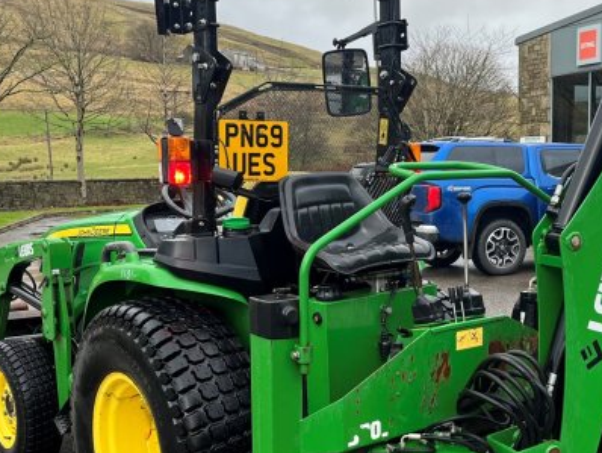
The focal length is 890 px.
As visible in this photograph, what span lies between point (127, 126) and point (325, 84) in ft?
152

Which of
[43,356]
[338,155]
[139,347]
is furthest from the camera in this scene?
[43,356]

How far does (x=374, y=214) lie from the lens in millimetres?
3552

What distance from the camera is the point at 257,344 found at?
294 cm

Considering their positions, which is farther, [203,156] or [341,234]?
[203,156]

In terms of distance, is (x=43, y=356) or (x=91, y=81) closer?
(x=43, y=356)

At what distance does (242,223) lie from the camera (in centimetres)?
356

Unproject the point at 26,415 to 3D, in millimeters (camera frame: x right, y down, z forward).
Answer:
(-1461, 1016, 4865)

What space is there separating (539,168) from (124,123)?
38.9m

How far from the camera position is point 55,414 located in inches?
193

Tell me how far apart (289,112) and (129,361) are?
4.20 ft

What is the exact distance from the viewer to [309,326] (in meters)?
2.93

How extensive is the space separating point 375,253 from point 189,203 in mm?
854

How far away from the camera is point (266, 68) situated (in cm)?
380

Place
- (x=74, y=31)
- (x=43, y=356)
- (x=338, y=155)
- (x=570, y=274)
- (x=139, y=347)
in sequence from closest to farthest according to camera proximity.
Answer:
(x=570, y=274) → (x=139, y=347) → (x=338, y=155) → (x=43, y=356) → (x=74, y=31)

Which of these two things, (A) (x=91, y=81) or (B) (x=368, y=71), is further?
(A) (x=91, y=81)

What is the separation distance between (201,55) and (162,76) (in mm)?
25672

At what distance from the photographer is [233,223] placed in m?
3.56

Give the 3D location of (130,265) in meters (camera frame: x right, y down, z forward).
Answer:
(-0.72, 0.17, 3.86)

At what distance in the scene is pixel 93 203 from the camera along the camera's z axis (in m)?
29.6

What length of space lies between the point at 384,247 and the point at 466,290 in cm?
48

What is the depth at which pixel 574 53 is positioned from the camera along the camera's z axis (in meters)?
19.6

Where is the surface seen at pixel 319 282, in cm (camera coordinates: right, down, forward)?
(7, 21, 335)
